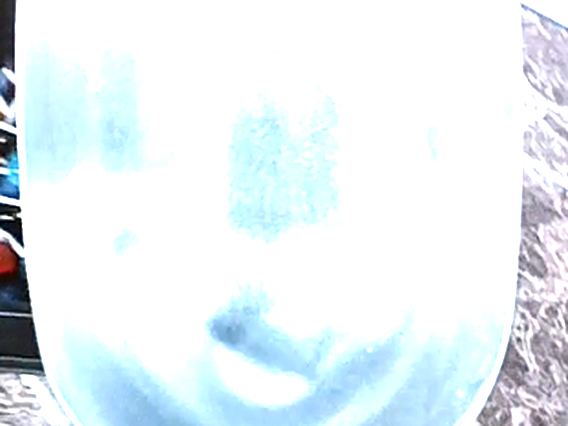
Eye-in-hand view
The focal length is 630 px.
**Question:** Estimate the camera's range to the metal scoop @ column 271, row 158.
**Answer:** ~3.5 inches

